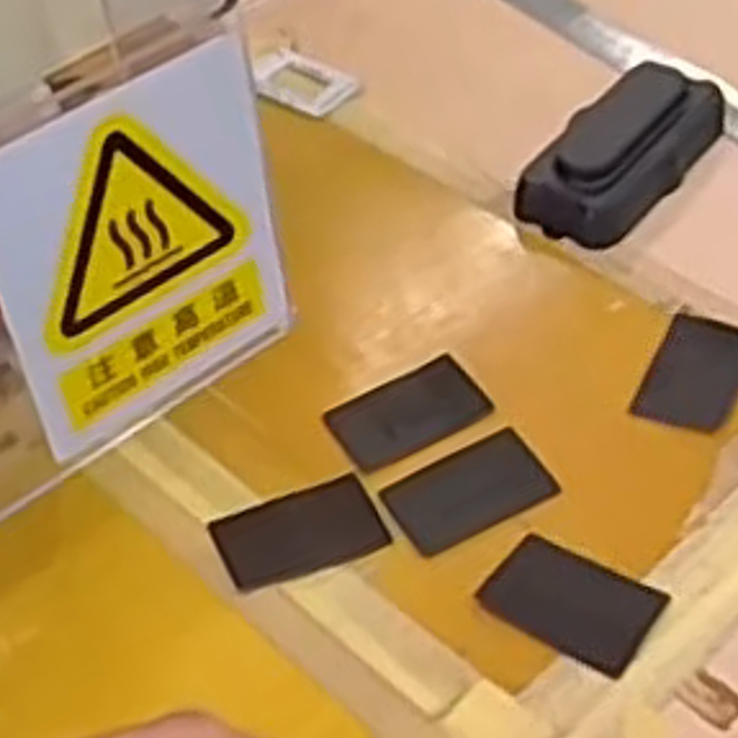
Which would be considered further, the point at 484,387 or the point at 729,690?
the point at 484,387

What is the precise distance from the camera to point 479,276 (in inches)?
23.62

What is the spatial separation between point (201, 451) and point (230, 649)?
87mm

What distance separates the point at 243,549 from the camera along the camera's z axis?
512mm

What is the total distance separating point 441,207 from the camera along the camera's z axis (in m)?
0.64

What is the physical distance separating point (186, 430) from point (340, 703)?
132mm

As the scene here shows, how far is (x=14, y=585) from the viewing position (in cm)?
50.7

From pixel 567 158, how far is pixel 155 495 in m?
0.22

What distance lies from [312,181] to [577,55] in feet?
0.49

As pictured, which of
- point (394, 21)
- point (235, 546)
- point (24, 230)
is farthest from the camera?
point (394, 21)

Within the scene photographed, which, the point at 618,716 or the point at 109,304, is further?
the point at 618,716

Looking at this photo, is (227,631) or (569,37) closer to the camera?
(227,631)

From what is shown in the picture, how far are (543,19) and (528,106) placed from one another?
7.8 cm

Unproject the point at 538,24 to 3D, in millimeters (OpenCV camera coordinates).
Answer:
(84, -170, 728)

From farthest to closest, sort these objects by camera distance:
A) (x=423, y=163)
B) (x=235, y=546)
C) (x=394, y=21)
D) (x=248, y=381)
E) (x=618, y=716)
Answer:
(x=394, y=21) > (x=423, y=163) > (x=248, y=381) > (x=235, y=546) > (x=618, y=716)

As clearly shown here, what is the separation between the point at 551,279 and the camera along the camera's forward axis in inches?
23.35

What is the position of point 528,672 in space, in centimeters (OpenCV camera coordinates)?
(5.0, 9.5, 46.8)

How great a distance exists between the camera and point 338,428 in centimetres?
54.9

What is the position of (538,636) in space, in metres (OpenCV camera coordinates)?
(0.054, 0.086, 0.477)

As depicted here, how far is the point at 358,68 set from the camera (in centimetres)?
71.7

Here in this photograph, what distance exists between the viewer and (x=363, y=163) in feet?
2.17

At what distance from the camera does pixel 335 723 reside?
46.1 centimetres

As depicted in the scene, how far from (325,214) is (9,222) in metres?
0.29
